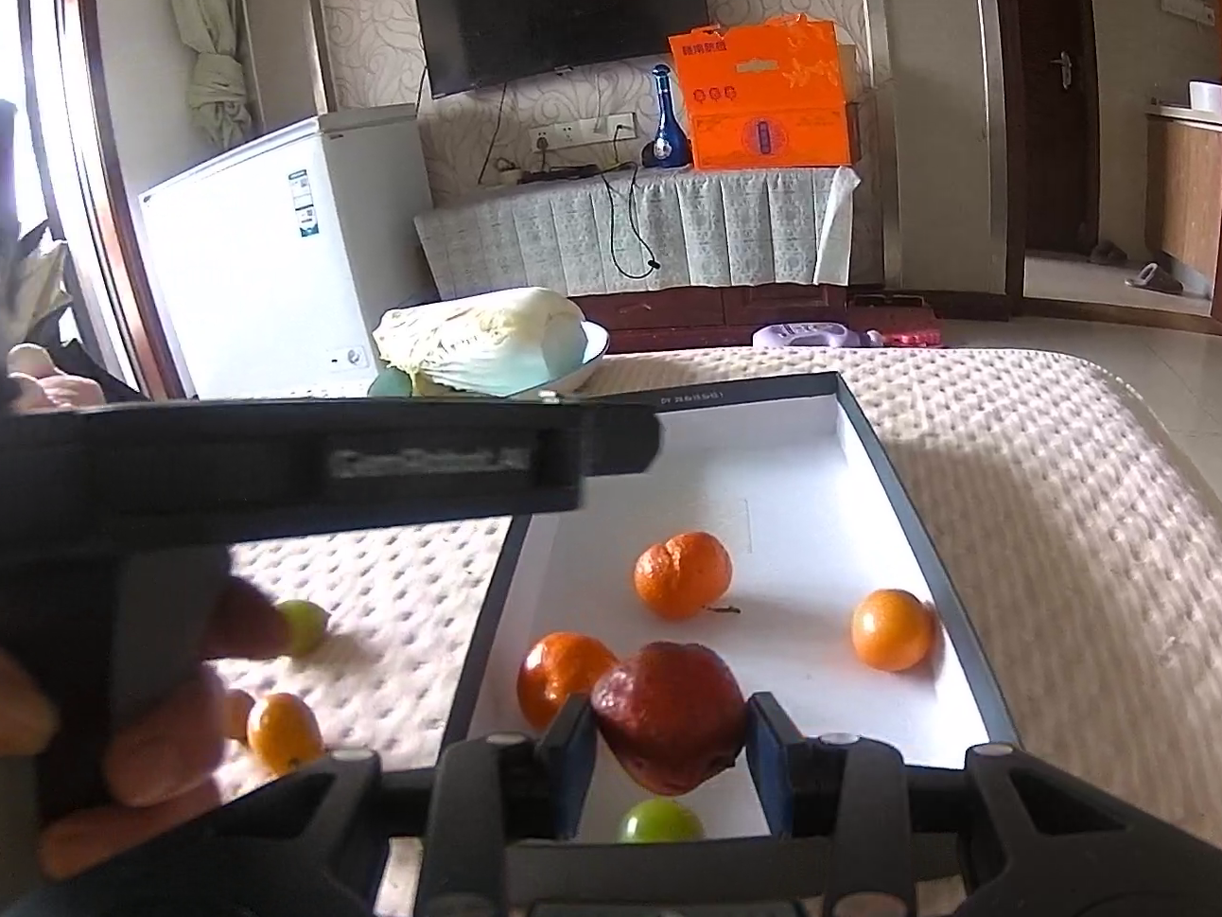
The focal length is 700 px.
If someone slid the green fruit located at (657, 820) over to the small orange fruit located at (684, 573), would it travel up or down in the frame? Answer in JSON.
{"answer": "up"}
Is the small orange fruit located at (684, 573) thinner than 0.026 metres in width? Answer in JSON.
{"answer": false}
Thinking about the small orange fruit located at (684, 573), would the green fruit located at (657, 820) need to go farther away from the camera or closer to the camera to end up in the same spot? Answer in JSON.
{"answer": "farther"}
